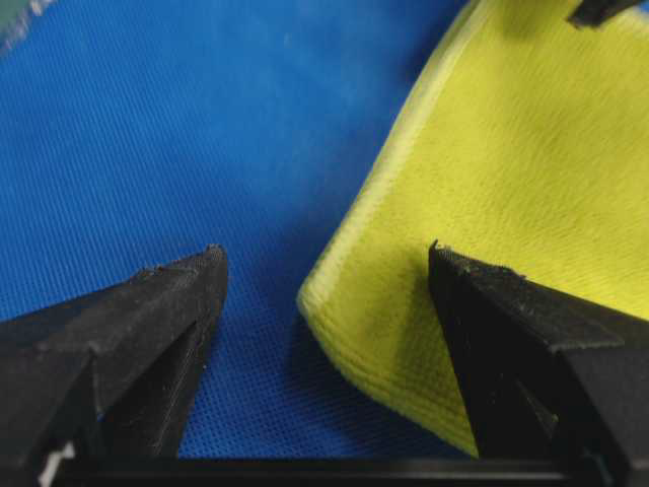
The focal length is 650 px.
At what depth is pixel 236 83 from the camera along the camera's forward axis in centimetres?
19.2

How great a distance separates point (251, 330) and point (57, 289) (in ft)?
0.179

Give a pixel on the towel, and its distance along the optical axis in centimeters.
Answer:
[507, 152], 18.2 centimeters

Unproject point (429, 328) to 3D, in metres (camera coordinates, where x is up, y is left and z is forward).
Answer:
(-0.022, -0.029, 0.159)

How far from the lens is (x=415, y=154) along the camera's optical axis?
0.175m

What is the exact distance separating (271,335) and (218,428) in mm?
26

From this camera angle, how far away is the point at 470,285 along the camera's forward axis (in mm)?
126

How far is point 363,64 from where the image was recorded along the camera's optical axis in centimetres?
19.6

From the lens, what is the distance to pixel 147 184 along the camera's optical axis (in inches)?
7.09

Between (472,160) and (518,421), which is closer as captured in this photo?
(518,421)

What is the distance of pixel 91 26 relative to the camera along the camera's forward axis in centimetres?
19.9

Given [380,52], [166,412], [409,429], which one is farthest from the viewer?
[380,52]

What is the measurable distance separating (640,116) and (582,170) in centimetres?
2.5

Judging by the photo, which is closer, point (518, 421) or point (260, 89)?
point (518, 421)

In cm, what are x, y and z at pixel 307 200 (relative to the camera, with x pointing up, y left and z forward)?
(1.1, 0.1, 17.8)

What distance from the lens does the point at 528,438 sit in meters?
0.101

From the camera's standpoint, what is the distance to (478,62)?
193 millimetres

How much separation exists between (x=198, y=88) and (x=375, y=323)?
88 millimetres
